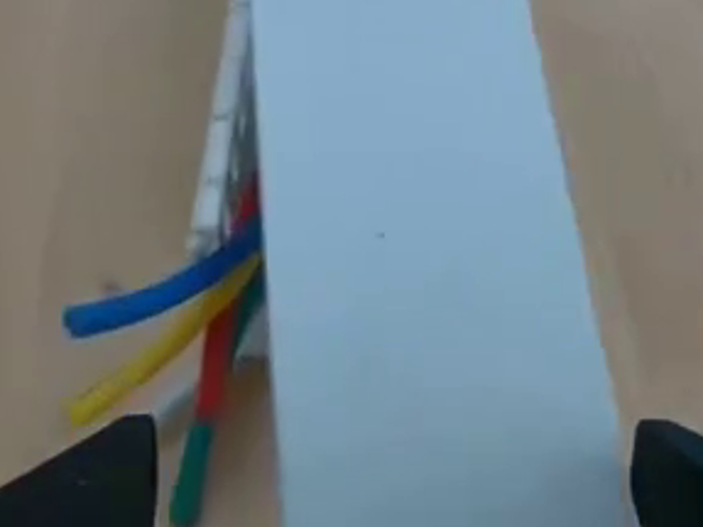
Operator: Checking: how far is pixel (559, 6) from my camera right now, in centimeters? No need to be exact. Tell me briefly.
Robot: The distance between the lens and pixel (559, 6) is 26 centimeters.
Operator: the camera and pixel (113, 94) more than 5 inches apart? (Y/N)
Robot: Y
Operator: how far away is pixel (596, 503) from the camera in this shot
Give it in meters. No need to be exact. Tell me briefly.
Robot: Pixel (596, 503) is at a depth of 0.11 meters.
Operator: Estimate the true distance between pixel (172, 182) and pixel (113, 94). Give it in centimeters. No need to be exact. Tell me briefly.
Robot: The estimated distance from pixel (113, 94) to pixel (172, 182) is 4 centimeters.
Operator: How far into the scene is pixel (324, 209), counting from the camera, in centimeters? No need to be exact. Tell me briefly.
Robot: Pixel (324, 209) lies at roughly 13 centimeters from the camera.
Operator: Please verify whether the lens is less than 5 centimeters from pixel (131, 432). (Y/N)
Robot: N
